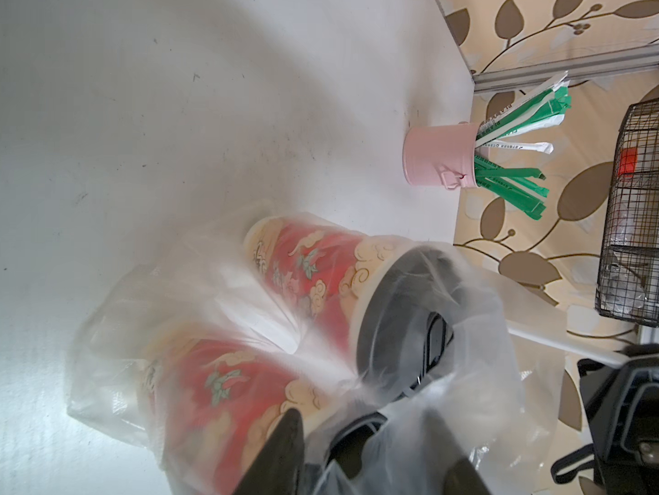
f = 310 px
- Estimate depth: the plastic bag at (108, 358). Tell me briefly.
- Its depth is about 21 centimetres.
